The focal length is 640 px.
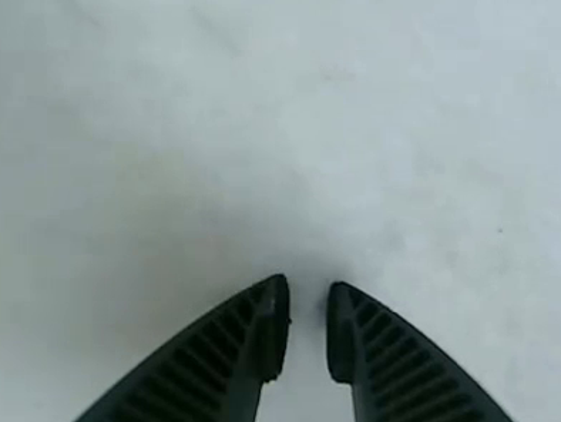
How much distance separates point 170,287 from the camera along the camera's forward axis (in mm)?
144

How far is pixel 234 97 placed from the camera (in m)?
0.13

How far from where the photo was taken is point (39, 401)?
0.16m

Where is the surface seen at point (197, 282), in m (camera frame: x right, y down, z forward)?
(-0.018, 0.016, 0.143)

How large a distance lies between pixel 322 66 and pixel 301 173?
0.072 feet

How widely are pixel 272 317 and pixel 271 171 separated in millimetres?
31

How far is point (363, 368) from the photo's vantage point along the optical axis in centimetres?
10.7

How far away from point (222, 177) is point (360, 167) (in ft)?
0.09

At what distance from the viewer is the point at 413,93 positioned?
12.5 centimetres

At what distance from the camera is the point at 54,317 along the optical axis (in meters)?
0.15

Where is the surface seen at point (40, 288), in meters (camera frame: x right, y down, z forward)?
(-0.053, 0.017, 0.147)

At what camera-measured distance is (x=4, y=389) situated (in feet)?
0.51

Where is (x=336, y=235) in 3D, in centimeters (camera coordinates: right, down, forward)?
(1.2, 0.5, 13.6)

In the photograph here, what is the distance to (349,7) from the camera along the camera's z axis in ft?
0.40

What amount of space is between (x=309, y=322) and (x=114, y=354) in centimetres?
4.6

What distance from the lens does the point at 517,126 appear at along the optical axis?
4.91 inches

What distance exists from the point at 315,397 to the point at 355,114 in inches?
2.63

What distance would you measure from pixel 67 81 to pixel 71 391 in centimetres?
7.2
